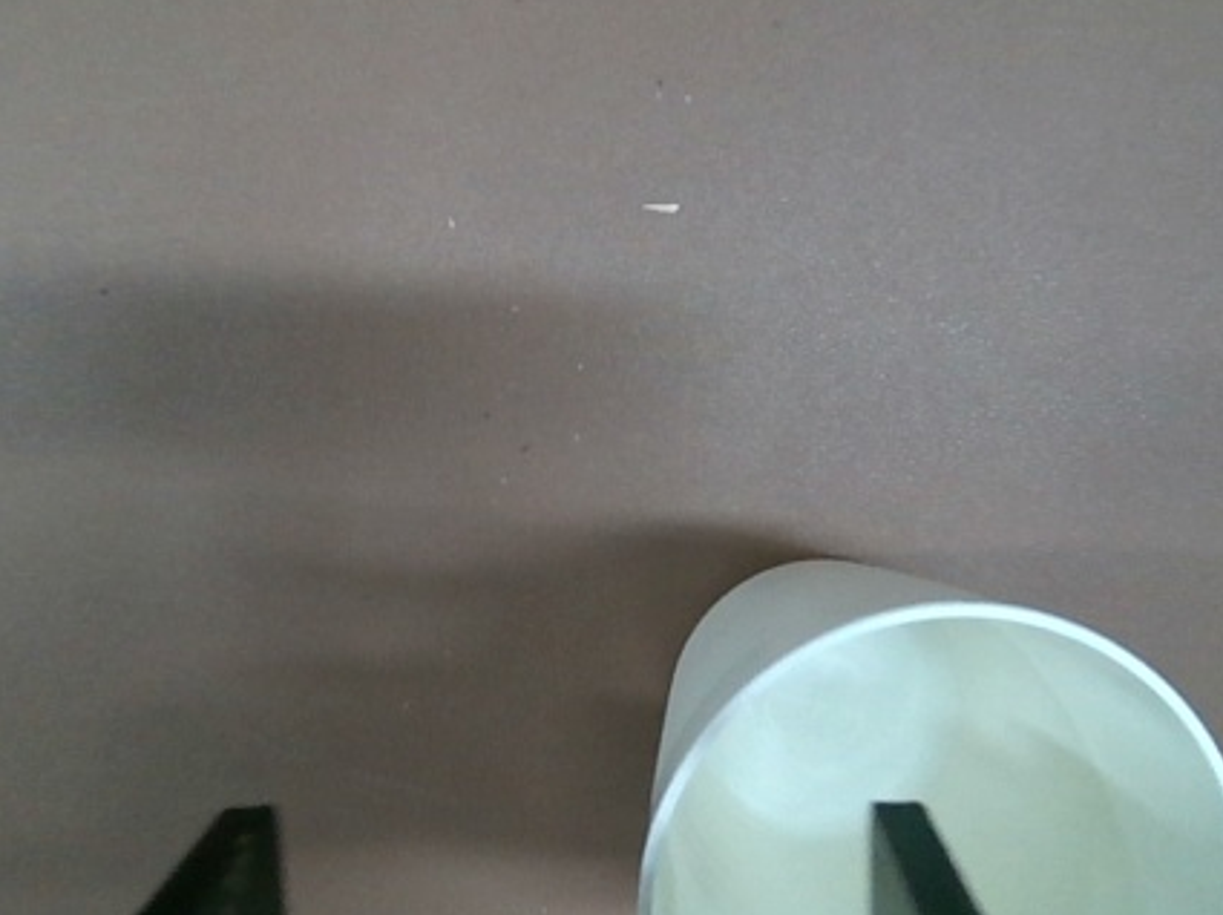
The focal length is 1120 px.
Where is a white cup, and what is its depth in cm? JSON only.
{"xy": [841, 686], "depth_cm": 20.8}
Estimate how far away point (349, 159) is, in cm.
20.3
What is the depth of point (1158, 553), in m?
0.21
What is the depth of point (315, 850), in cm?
21.1
